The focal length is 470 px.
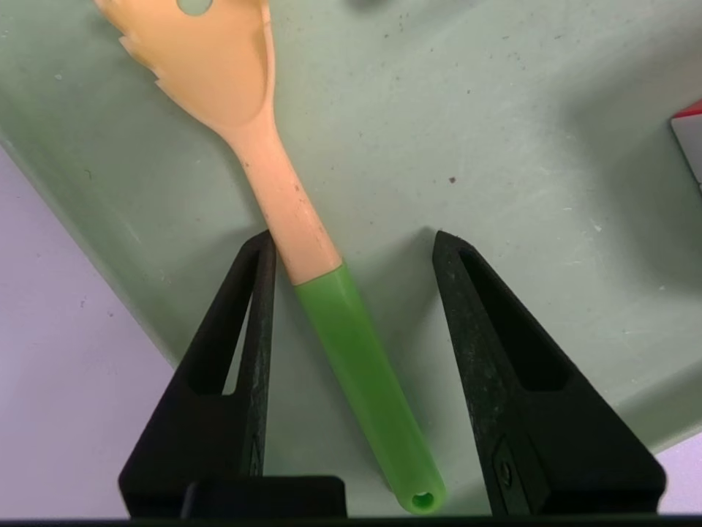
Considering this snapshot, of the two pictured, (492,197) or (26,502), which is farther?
(26,502)

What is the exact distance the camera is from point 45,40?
10.8 cm

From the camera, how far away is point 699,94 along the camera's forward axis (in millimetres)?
116

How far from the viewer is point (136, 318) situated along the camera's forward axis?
12.2 cm

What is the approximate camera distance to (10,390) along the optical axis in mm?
133

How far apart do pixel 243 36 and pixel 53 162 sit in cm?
5.8

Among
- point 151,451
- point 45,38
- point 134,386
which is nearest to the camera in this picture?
point 151,451

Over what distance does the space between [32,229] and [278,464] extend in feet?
0.320

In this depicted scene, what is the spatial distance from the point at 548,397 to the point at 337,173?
71 mm

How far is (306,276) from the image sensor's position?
0.386 feet

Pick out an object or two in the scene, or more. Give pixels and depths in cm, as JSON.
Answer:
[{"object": "yellow pasta spoon", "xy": [281, 198], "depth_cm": 11.4}, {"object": "green tray", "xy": [507, 146], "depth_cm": 11.9}]

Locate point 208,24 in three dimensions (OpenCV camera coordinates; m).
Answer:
(-0.033, -0.055, 0.105)

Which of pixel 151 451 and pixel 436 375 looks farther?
pixel 436 375

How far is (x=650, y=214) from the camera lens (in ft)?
0.408

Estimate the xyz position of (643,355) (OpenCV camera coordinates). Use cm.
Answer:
(7.9, 2.5, 13.4)

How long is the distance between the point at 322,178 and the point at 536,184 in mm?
54

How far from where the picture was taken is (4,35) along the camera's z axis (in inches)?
4.22

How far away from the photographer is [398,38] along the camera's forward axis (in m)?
0.112
